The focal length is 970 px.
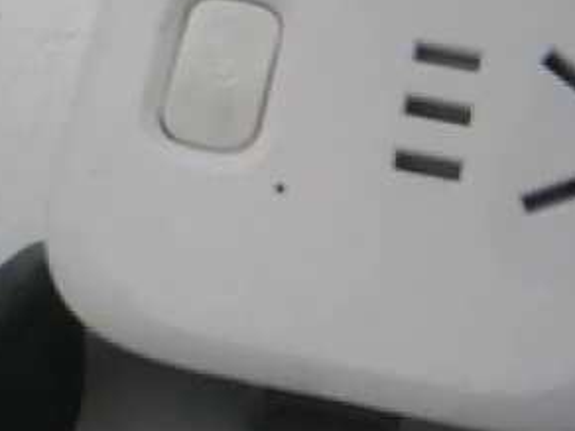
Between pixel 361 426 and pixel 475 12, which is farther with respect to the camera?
pixel 361 426

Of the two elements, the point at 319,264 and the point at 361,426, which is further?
the point at 361,426

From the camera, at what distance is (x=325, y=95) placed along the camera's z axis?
94 mm

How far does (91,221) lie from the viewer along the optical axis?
3.73 inches

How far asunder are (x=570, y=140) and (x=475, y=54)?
0.013 meters

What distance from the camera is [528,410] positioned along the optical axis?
3.51 inches

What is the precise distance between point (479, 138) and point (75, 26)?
0.076m

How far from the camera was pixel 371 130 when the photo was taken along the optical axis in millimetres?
93

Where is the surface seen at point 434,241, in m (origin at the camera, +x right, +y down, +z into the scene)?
(0.014, 0.002, 0.091)

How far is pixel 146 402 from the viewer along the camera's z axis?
136 mm

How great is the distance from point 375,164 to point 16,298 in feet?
0.139

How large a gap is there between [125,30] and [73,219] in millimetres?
19

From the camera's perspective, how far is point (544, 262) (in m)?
0.090

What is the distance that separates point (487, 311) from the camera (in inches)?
3.53

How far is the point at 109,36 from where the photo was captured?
98 millimetres

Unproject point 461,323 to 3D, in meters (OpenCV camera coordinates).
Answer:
(0.016, 0.010, 0.090)

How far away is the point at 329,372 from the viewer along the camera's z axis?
0.298 feet

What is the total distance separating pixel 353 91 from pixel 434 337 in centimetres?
2.5

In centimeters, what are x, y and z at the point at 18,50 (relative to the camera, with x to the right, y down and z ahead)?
(-4.0, -2.5, 14.5)

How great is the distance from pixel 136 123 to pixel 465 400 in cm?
4.1

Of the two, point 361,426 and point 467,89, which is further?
point 361,426
